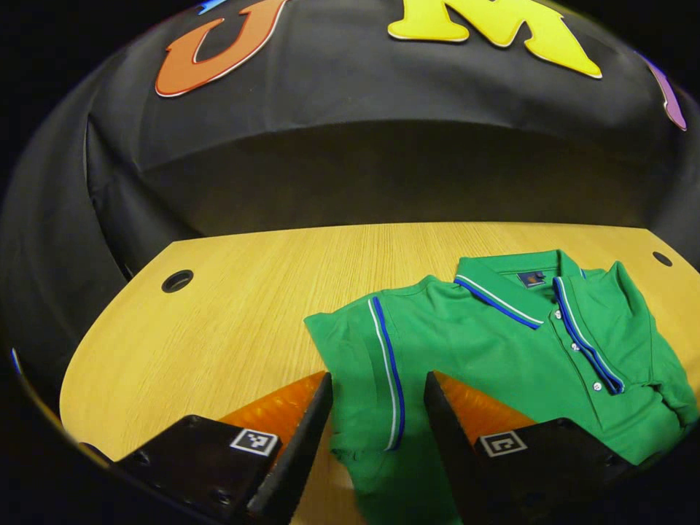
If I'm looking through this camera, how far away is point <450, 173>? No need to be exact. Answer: 24 centimetres
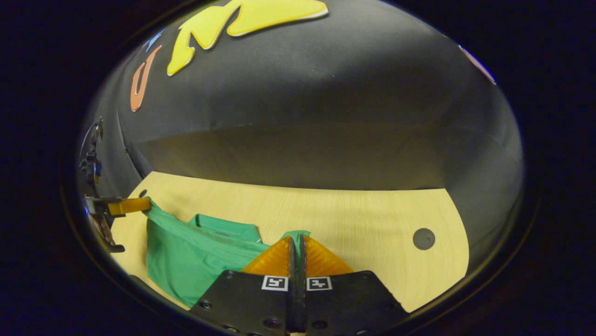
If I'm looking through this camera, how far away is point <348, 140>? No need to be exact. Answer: 20 centimetres
